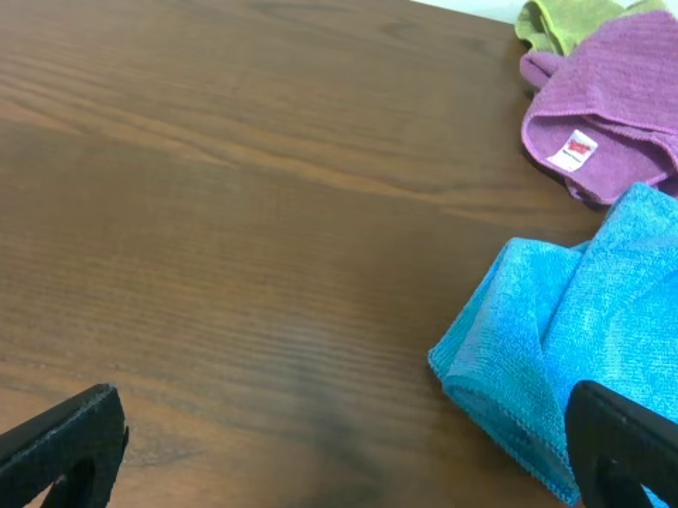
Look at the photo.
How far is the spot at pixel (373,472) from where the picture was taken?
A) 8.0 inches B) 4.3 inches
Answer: A)
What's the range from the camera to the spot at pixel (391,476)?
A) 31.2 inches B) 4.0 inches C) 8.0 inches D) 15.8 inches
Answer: C)
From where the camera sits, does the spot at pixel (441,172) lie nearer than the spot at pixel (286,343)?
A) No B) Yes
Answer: A)
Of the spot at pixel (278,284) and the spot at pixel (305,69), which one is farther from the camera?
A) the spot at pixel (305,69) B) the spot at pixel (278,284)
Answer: A)
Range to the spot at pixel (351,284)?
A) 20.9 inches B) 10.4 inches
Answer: B)
